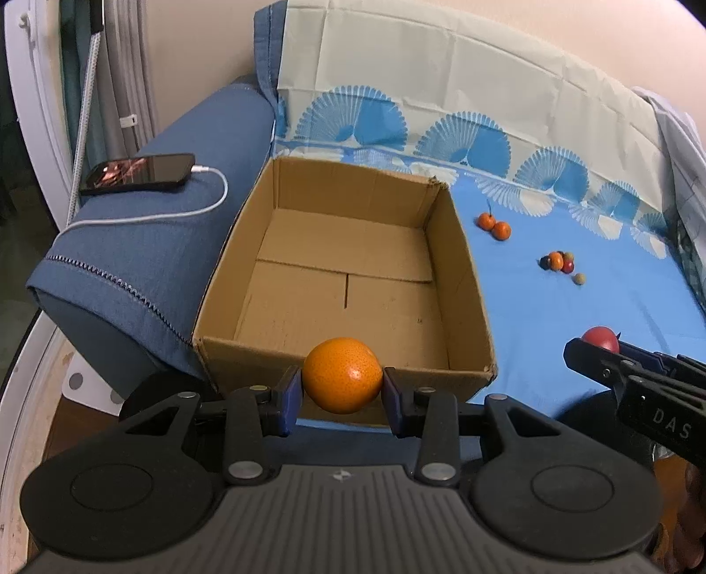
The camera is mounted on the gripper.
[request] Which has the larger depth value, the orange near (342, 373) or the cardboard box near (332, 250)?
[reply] Looks like the cardboard box.
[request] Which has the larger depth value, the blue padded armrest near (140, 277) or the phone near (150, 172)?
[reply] Looks like the phone.
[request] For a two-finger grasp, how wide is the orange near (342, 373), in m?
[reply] Somewhere near 0.033 m.
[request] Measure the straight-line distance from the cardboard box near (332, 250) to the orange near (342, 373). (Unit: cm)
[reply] approx 38.3 cm
